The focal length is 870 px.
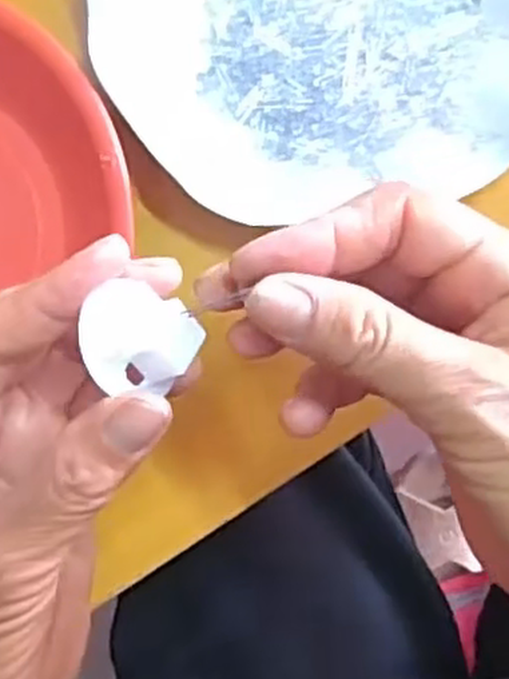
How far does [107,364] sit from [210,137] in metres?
0.12

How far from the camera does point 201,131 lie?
1.039 ft

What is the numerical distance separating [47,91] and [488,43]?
0.16 m

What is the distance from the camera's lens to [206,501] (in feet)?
1.11

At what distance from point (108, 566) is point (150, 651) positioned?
115 mm

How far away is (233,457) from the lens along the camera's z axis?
33.7 centimetres

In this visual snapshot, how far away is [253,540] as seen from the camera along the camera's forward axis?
0.41 metres

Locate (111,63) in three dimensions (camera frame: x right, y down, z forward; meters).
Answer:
(-0.053, -0.103, 0.318)

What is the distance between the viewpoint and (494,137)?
0.959 ft

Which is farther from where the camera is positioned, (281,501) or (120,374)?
(281,501)

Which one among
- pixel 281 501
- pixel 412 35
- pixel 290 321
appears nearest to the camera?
pixel 290 321

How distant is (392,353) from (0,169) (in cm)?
20.7

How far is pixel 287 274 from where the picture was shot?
0.21 meters

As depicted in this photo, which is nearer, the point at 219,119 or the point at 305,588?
the point at 219,119

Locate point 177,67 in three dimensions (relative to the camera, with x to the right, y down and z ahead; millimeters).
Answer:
(-29, -103, 323)

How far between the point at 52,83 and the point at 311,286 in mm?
163

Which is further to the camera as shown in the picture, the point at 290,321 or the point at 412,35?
the point at 412,35

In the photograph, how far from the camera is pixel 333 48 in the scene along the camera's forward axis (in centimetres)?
30.1

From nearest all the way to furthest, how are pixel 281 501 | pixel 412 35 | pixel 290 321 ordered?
pixel 290 321 < pixel 412 35 < pixel 281 501

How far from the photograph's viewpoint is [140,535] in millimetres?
339

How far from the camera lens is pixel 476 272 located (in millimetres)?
214

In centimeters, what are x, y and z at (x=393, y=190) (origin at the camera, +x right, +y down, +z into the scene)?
(3.5, -3.7, 21.5)
